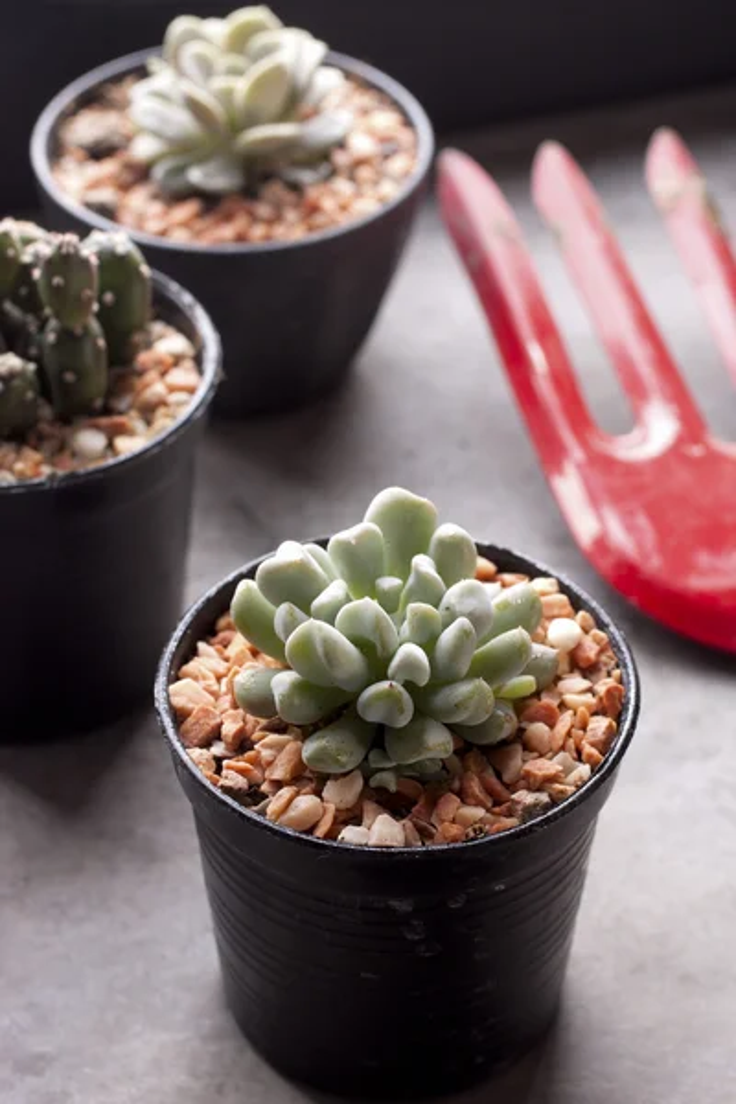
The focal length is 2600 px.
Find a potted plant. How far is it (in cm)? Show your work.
Position in the image: (394, 792)
Opposite edges: (389, 1095), (400, 494)
Size in pixels = sqrt((400 - 389)^2 + (1095 - 494)^2) = 601 px
Physical size: about 9.8 cm
Depth = focal length * physical size / size in pixels = 2600 * 9.8 / 601 = 42.4 cm
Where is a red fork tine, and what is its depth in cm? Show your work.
Position in the image: (516, 308)
Opposite edges: (449, 149), (575, 455)
Size in pixels = sqrt((575 - 449)^2 + (455 - 149)^2) = 331 px
Physical size: about 7.6 cm
Depth = focal length * physical size / size in pixels = 2600 * 7.6 / 331 = 59.7 cm
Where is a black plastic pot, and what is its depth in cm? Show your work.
Position in the image: (394, 920)
Opposite edges: (207, 887), (565, 948)
Size in pixels = sqrt((565 - 207)^2 + (948 - 887)^2) = 363 px
Physical size: about 6.0 cm
Depth = focal length * physical size / size in pixels = 2600 * 6.0 / 363 = 43.0 cm
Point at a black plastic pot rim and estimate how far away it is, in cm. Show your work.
Position in the image: (409, 851)
Opposite edges: (162, 729), (637, 718)
Size in pixels = sqrt((637 - 162)^2 + (729 - 718)^2) = 475 px
Physical size: about 7.8 cm
Depth = focal length * physical size / size in pixels = 2600 * 7.8 / 475 = 42.7 cm
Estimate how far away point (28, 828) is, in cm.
50.1
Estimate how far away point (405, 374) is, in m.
0.63
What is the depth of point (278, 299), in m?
0.57
